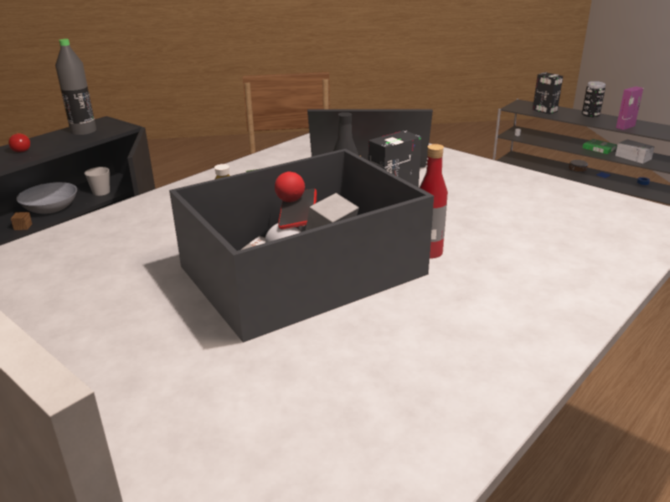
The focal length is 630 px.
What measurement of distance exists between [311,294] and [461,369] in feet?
0.936

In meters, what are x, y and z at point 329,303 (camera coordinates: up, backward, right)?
(-0.094, -1.133, -0.010)

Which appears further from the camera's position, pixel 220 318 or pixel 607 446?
pixel 607 446

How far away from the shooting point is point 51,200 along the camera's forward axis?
2.236 meters

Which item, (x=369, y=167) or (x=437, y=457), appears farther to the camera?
(x=369, y=167)

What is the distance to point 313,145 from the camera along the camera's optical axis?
1.683m

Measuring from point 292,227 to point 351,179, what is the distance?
23.8 cm

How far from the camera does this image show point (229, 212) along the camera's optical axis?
50.51 inches

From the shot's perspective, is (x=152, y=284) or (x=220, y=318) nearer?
(x=220, y=318)

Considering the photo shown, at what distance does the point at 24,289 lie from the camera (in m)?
1.220

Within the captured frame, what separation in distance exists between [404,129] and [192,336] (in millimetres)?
827

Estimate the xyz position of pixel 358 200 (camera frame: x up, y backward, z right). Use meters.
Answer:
(0.110, -1.378, 0.052)

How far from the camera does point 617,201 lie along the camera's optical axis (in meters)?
1.529

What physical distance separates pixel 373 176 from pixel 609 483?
1.340 meters

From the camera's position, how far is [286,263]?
104.2 centimetres

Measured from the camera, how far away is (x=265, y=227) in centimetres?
134.5

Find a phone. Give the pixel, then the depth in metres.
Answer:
[296,210], 1.232 metres

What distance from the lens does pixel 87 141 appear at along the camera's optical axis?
7.007ft
